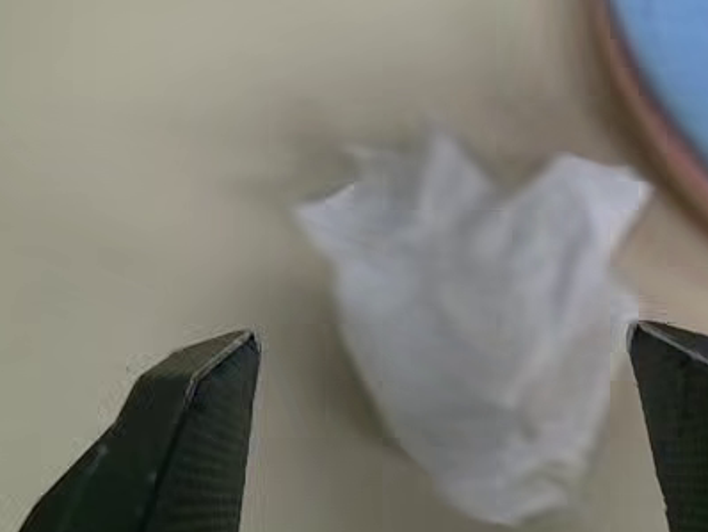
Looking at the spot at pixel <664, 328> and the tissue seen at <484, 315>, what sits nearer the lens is the spot at pixel <664, 328>.
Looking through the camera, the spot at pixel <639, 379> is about 3.9 inches away.
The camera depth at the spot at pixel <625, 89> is 6.4 inches.
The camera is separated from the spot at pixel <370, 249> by 5.7 inches.
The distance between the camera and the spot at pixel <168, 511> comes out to 2.5 inches.
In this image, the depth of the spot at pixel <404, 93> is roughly 6.9 inches.
